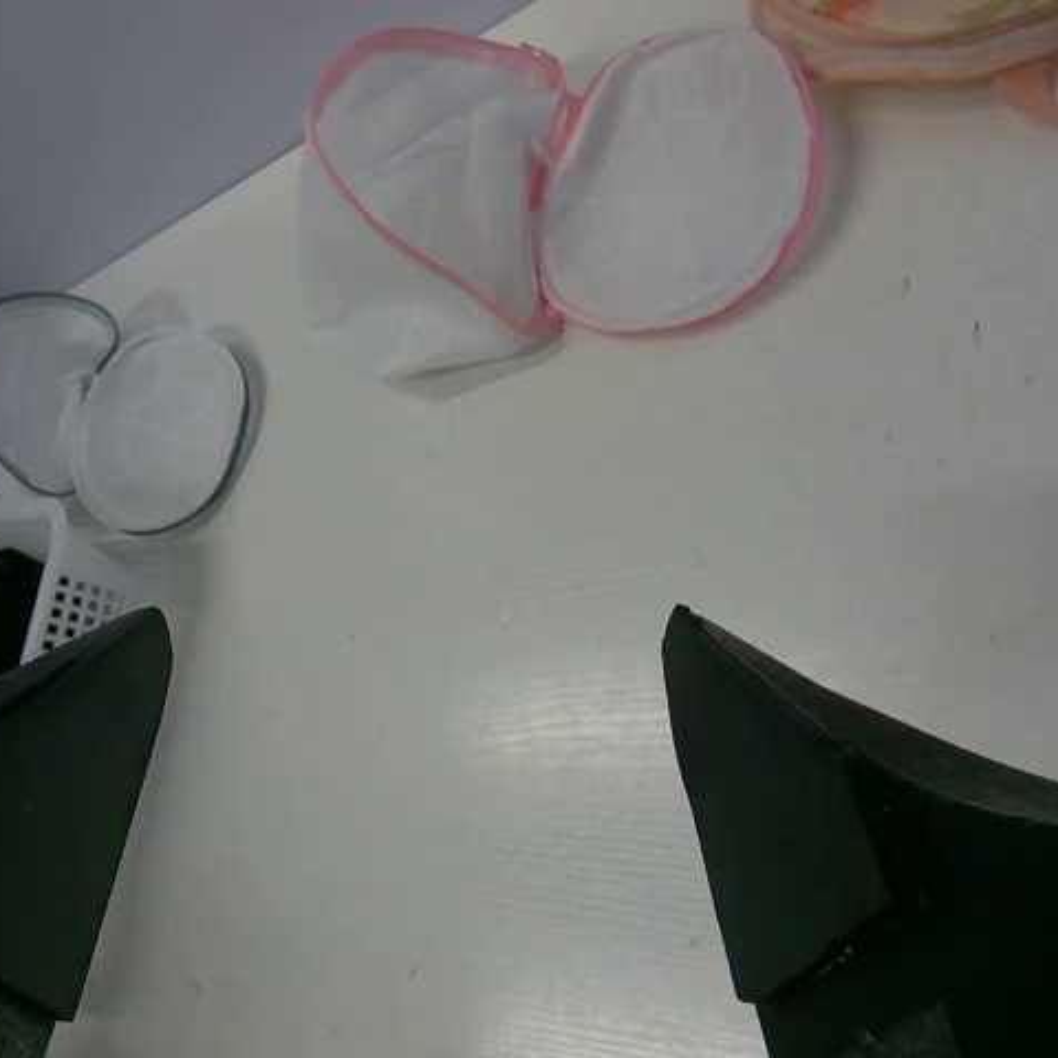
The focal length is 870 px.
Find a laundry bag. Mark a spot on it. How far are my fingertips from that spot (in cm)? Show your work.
Where the fingertips would meet: pixel (412, 632), depth ≈ 14.9 cm
Laundry bag: pixel (486, 208), depth ≈ 47.1 cm
Ahead = object depth - fingertip depth = 47.1 - 14.9 = 32.2 cm
Right of the fingertips ≈ 2.8 cm
Down from the fingertips ≈ -19.1 cm
Total distance = sqrt(ahead^2 + right^2 + down^2) = sqrt(32.2^2 + 2.8^2 + (-19.1)^2) = 37.5 cm
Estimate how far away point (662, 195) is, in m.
0.44
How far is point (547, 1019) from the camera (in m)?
0.37
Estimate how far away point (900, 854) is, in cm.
7.2
